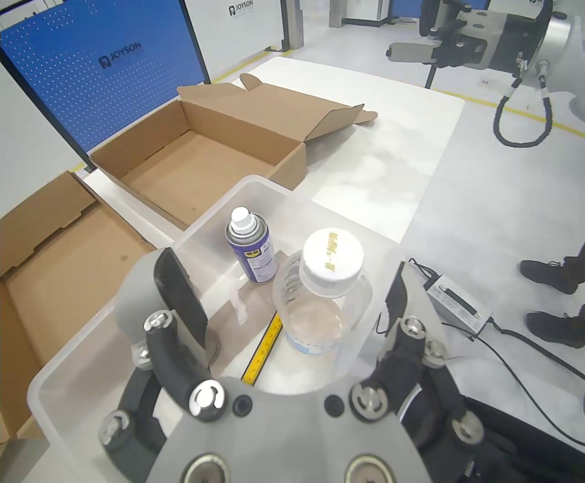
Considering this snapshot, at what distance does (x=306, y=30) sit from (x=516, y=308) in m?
4.58

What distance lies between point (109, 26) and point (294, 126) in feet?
7.74

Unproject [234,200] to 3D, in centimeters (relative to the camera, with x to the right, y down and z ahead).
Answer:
(-6.1, -5.8, 24.8)

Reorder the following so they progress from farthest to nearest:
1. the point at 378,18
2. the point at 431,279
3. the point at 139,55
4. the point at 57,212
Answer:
the point at 378,18
the point at 139,55
the point at 431,279
the point at 57,212

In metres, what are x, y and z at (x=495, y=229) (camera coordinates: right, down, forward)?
(1.124, -0.119, 1.132)

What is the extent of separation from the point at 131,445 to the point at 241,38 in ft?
11.45

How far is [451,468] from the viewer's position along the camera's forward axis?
53mm

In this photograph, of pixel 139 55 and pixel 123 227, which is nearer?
pixel 123 227

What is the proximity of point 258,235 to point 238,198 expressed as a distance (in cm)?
6.8

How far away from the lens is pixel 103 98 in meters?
1.72

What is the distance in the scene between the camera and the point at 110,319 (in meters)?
0.19

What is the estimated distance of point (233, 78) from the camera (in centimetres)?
250.1

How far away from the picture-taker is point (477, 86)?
200.7 cm

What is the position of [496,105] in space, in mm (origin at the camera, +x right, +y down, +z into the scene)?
(1886, -1325, 1808)

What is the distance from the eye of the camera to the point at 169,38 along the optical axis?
1.87m

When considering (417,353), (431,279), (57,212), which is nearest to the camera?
(417,353)

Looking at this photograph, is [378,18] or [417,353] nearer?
[417,353]

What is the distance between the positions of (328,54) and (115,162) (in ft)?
11.23

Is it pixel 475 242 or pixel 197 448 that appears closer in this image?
pixel 197 448

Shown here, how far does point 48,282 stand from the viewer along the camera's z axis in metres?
0.31

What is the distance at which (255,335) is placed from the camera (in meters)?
0.26

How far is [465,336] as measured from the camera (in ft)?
2.82

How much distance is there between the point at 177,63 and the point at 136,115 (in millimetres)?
659
